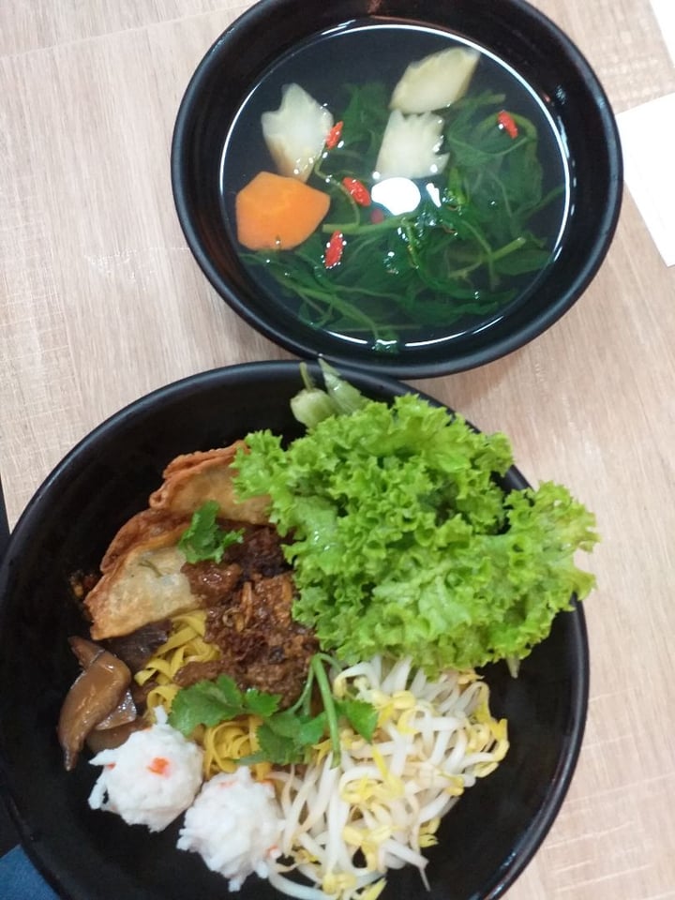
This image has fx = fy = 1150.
What's the biggest dimension of the green leafy garnish seen at [419, 537]?
A. 6.4 cm
B. 13.0 cm
C. 3.2 cm
B
What's the depth to the green leafy garnish seen at [419, 537]?
A. 39.3 cm
B. 102.5 cm
C. 165.5 cm
D. 63.5 cm
A
